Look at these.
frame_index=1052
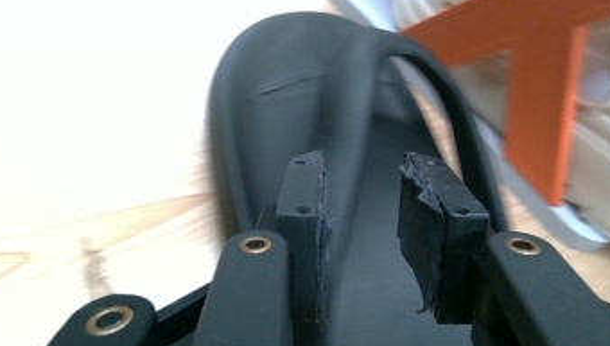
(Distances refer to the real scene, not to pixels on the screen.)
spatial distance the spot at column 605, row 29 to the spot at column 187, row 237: 208 millimetres
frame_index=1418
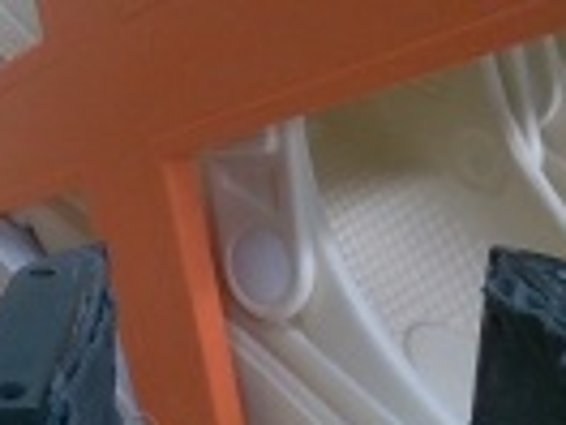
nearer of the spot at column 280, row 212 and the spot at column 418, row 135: The spot at column 280, row 212
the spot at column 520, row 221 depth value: 239 millimetres
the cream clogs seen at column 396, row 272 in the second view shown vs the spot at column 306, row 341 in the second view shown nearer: The spot at column 306, row 341 in the second view shown
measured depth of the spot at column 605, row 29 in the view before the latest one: 170 millimetres
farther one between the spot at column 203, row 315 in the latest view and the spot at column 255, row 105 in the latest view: The spot at column 203, row 315 in the latest view
